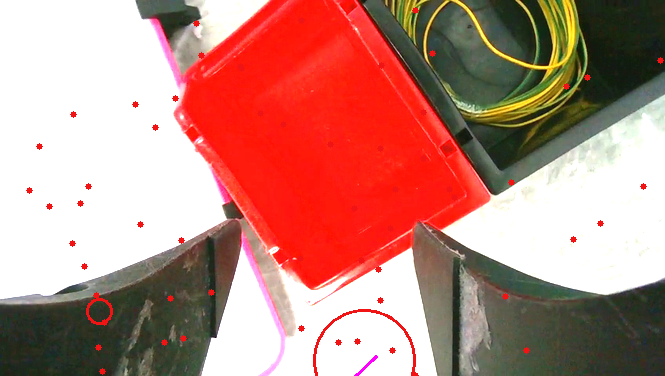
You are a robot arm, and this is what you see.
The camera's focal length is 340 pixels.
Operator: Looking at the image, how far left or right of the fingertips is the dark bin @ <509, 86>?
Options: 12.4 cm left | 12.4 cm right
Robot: 12.4 cm right
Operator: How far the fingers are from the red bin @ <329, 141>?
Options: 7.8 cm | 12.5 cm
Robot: 12.5 cm
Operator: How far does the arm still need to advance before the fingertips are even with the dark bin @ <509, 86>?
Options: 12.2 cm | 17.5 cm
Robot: 12.2 cm
